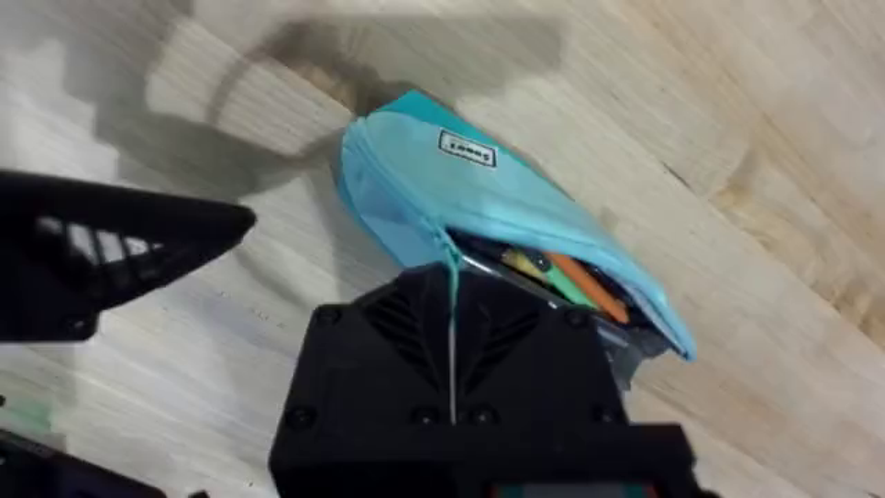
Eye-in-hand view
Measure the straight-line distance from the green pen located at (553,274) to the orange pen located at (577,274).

1.6 cm

